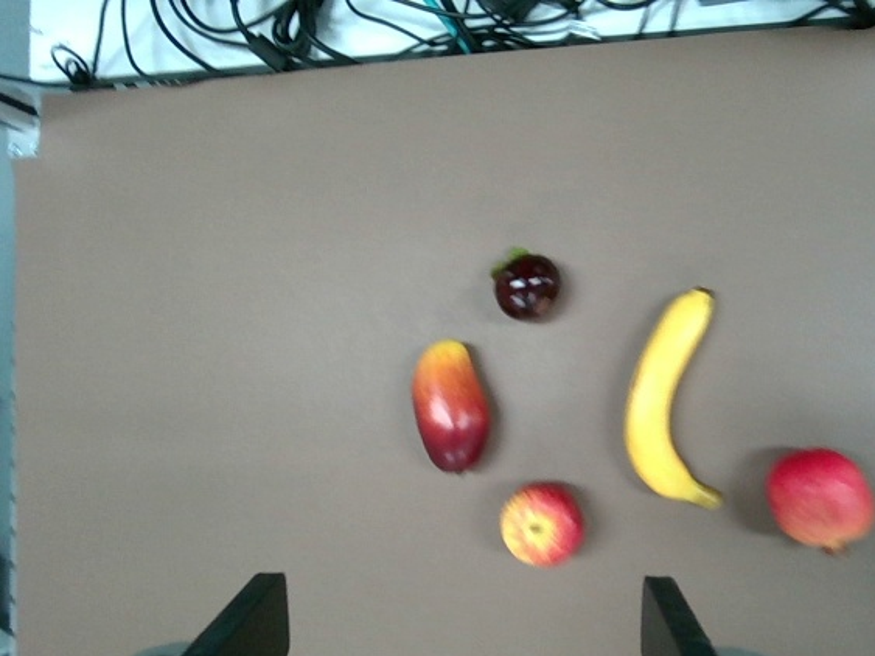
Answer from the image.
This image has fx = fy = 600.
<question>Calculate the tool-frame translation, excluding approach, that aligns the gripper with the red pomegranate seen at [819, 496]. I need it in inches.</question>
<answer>right by 9.9, then down by 2.1</answer>
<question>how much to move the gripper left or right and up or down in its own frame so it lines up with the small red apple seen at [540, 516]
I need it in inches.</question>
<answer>right by 1.6, then down by 3.3</answer>
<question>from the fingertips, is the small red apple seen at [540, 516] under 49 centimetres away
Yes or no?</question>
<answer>yes</answer>
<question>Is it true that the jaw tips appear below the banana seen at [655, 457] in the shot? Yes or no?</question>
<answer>yes</answer>
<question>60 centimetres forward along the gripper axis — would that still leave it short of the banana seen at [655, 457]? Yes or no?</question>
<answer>no</answer>
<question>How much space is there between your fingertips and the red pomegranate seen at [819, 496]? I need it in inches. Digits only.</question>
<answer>15.3</answer>
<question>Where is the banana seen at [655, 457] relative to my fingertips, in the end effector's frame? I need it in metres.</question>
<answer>right by 0.140, then down by 0.035, then forward by 0.347</answer>
